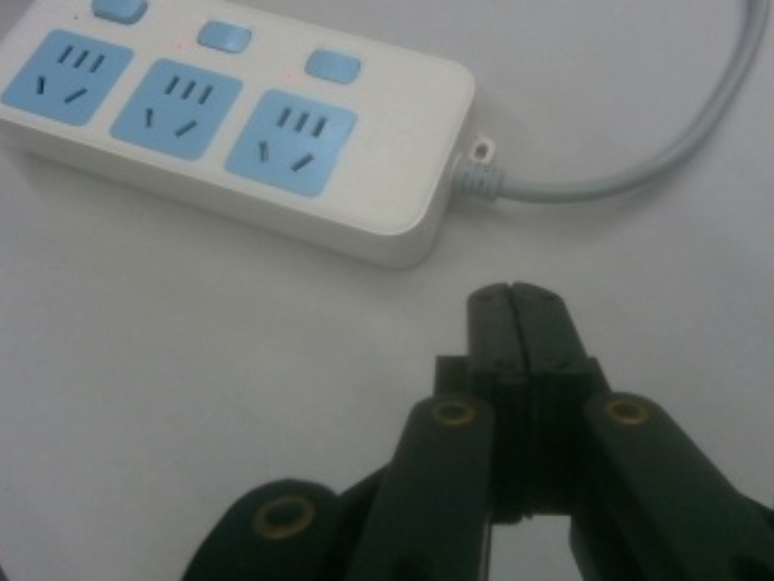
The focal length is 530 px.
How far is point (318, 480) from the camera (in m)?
0.164
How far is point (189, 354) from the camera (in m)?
0.176
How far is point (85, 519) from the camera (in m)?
0.159
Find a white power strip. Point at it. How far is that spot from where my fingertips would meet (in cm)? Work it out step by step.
Where the fingertips would meet: at (505, 321), depth ≈ 11.2 cm
White power strip: at (281, 122), depth ≈ 17.3 cm
Ahead = object depth − fingertip depth = 17.3 − 11.2 = 6.1 cm
Right of the fingertips ≈ -6.9 cm
Down from the fingertips ≈ -6.2 cm
Total distance = √(ahead² + right² + down²) = √(6.1² + (-6.9)² + (-6.2)²) = 11.1 cm
